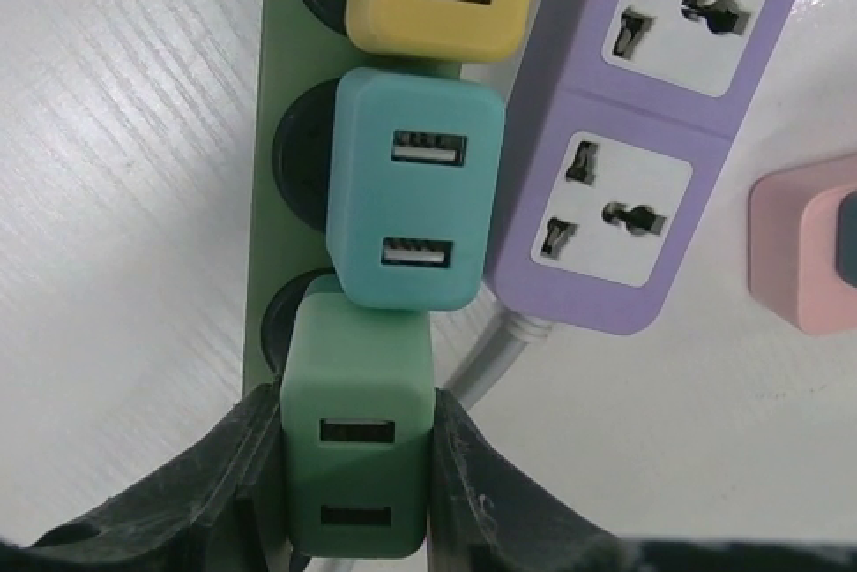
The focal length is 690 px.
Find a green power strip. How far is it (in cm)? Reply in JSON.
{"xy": [304, 55], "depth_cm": 15.1}
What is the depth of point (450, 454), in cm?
10.5
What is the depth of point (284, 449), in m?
0.118
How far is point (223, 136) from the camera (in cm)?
18.3
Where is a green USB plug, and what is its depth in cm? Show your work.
Location: (355, 394)
Endpoints: (283, 416), (432, 416)
Span in the image = 432 − 283 = 149 px
Real span ≈ 2.5 cm
Distance from the camera = focal length × real span / span in the image = 690 × 2.5 / 149 = 11.6 cm
